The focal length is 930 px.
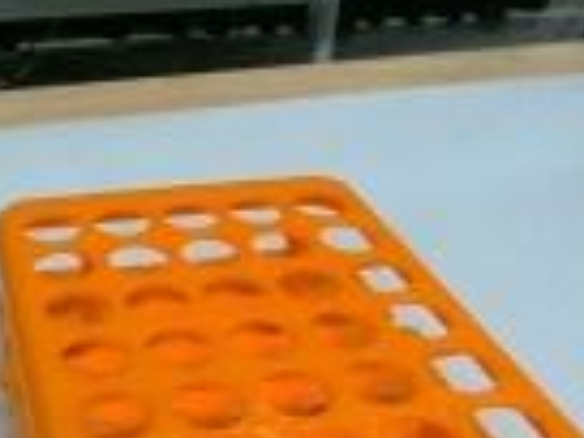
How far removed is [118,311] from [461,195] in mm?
236

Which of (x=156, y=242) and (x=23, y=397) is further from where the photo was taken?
(x=156, y=242)

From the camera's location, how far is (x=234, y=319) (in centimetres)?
25.5

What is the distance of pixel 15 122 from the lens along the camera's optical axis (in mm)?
501

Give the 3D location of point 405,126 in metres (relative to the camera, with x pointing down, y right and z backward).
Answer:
(-0.048, 0.057, -0.512)

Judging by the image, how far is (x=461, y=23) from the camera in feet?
9.06

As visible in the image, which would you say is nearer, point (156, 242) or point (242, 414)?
point (242, 414)

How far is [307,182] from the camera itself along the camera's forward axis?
1.090ft

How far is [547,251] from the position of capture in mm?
412

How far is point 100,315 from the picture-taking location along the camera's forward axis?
254mm

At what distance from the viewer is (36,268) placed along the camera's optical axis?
0.864 feet

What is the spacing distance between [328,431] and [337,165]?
25.2 centimetres

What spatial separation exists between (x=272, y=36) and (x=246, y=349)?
88.68 inches

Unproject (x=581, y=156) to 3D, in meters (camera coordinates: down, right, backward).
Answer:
(-0.031, 0.142, -0.503)

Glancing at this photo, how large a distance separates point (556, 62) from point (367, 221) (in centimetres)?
41.3

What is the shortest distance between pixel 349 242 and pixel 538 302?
0.09 m

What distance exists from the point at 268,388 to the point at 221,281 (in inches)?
1.86

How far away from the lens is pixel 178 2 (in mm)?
1904

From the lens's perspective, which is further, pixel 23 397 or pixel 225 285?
pixel 225 285

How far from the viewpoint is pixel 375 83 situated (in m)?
0.62

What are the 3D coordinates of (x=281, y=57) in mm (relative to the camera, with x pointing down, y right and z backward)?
(-400, -35, -2362)
